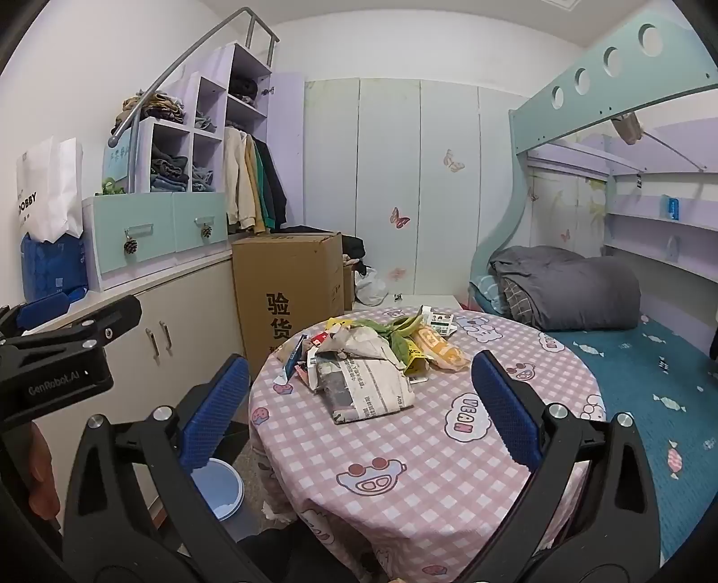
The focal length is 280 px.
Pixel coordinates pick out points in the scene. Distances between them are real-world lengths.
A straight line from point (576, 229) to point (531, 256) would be 1.9 feet long.
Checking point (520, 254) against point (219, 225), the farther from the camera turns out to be point (520, 254).
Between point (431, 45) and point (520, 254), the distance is 5.0 feet.
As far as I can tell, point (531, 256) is 4.6 feet from the camera.
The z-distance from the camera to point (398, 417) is 1.0 feet.
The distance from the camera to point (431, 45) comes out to 4.4 feet.
